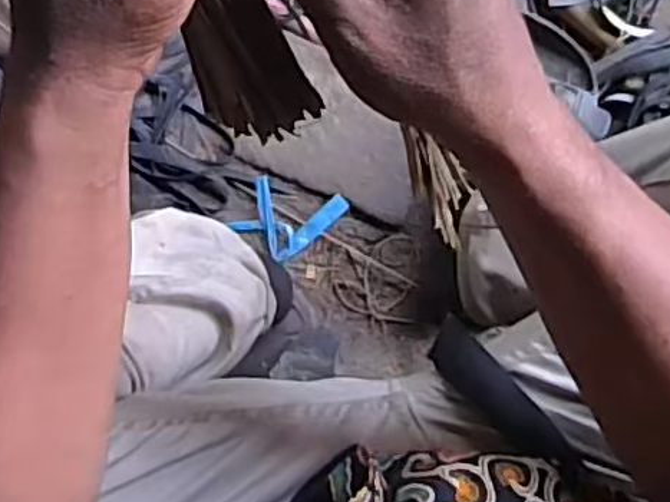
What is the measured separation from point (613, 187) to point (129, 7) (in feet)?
0.637

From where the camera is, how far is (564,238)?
0.327m

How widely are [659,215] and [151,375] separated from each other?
37.3 centimetres

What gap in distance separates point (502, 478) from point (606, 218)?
14.2cm

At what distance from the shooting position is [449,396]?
1.685 feet

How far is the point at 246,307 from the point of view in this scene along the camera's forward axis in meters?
0.650

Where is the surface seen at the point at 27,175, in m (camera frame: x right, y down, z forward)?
(-0.109, -0.027, 0.286)

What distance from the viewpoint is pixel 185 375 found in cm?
62.8

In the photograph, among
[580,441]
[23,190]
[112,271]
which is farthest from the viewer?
[580,441]

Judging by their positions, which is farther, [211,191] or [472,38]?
[211,191]

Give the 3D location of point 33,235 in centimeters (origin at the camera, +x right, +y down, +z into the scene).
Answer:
(-11.0, -0.5, 29.6)

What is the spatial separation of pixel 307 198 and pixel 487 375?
0.303 metres

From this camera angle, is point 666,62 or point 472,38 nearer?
point 472,38

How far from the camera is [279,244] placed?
2.452 ft

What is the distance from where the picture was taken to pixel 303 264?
754mm

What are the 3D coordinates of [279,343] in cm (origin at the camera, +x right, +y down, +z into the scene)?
(-5.1, 8.3, 74.4)

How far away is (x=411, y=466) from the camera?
403 mm

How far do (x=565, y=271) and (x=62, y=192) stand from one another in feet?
0.655

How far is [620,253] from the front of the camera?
32.5 centimetres

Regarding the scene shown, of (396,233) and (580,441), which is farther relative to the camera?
(396,233)

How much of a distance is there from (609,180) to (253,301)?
385 millimetres

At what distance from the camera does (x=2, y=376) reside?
12.30 inches

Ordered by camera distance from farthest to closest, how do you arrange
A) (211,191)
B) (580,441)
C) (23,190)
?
(211,191) > (580,441) > (23,190)
